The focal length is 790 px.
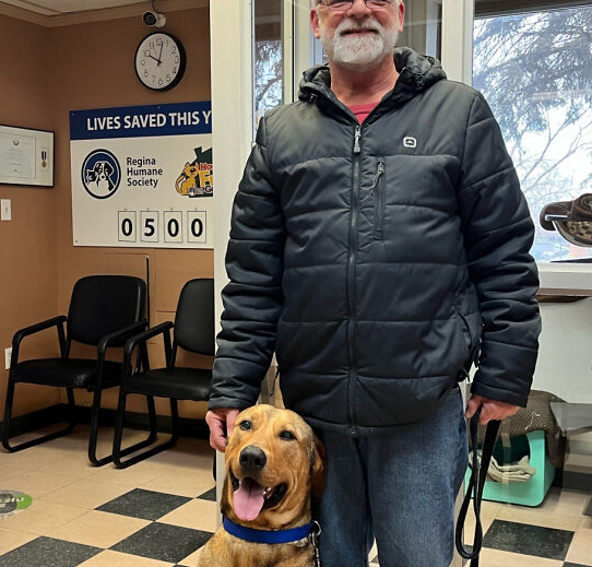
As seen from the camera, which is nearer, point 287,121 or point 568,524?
point 287,121

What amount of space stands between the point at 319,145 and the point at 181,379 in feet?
7.88

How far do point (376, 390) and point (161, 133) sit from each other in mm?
3135

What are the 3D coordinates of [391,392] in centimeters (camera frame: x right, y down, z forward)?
(18, 21, 149)

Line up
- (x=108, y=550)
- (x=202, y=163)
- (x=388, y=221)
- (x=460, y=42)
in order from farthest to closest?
(x=202, y=163), (x=108, y=550), (x=460, y=42), (x=388, y=221)

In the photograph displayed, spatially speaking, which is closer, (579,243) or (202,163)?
(579,243)

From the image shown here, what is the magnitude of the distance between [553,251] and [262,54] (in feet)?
3.39

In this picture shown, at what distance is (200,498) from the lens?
3513 mm

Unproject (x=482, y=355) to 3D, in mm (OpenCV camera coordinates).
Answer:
(372, 144, 1566)

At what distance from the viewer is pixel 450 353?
1.50m

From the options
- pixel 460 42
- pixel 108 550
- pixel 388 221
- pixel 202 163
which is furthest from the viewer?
pixel 202 163

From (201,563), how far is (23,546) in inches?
63.3

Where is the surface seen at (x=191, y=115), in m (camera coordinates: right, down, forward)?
(-0.56, -0.90, 4.23)

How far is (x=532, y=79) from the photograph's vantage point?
7.03ft

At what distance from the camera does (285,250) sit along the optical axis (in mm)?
1638

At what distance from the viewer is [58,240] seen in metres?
4.73

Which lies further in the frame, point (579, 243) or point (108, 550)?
point (108, 550)

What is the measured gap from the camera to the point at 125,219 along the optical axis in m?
4.46

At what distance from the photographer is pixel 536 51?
2.13m

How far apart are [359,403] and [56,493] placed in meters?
2.48

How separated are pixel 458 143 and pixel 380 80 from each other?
0.23m

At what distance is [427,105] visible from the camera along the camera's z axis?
1.56 m

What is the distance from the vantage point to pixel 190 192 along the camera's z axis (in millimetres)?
4253
